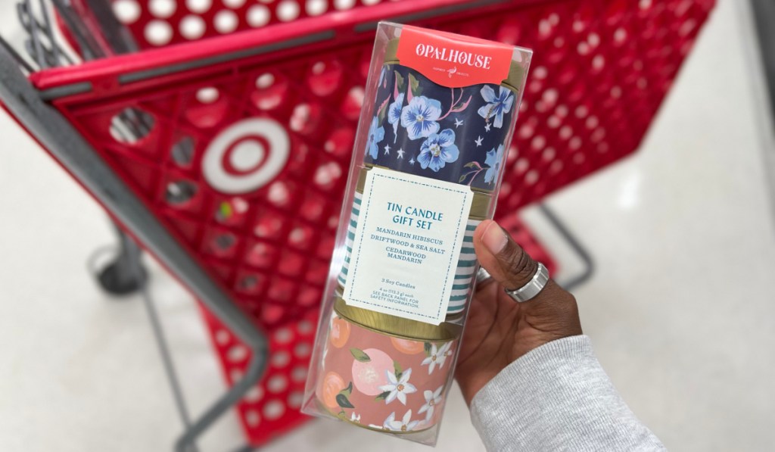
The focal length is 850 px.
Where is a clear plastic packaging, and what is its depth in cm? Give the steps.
Position in the image: (414, 227)
Endpoints: (367, 425), (457, 35)
Apparent size = √((457 - 367)² + (425 - 35)²) = 400 px
Actual size ≈ 19.0 cm
Distance from the camera = focal length · actual size / apparent size = 850 · 19.0 / 400 = 40.4 cm
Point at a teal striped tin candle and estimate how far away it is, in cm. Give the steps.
Position in the image: (462, 260)
Endpoints: (347, 236), (475, 261)
Apparent size = √((475 - 347)² + (261 - 236)²) = 130 px
Actual size ≈ 6.4 cm
Distance from the camera = focal length · actual size / apparent size = 850 · 6.4 / 130 = 41.8 cm
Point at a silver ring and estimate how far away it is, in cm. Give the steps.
Position in the image: (530, 286)
Endpoints: (514, 300), (548, 271)
Apparent size = √((548 - 514)² + (300 - 271)²) = 45 px
Actual size ≈ 2.3 cm
Distance from the camera = focal length · actual size / apparent size = 850 · 2.3 / 45 = 43.4 cm
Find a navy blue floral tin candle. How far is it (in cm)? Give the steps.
Position in the image: (440, 128)
Endpoints: (375, 116), (508, 140)
Apparent size = √((508 - 375)² + (140 - 116)²) = 135 px
Actual size ≈ 6.3 cm
Distance from the camera = focal length · actual size / apparent size = 850 · 6.3 / 135 = 39.7 cm
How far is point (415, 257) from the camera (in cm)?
39.8
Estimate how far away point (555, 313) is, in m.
0.442
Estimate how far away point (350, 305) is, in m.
0.412
